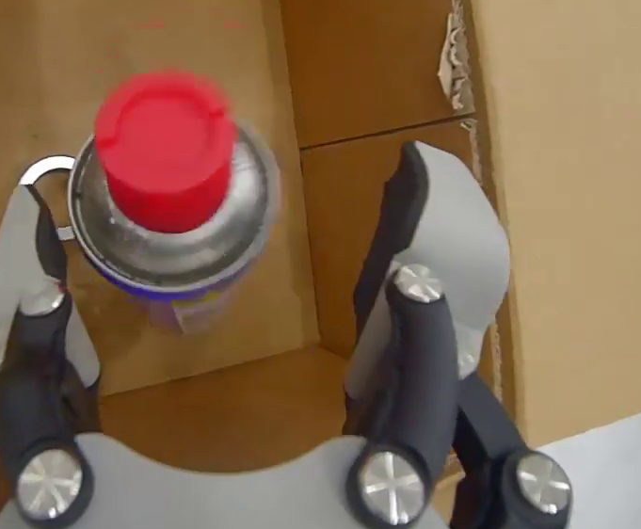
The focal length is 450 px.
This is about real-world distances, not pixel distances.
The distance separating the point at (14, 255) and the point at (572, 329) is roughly 23 cm.
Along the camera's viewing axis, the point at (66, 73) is 24 cm out.
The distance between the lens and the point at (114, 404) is 28 cm.
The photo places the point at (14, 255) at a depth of 9 cm.
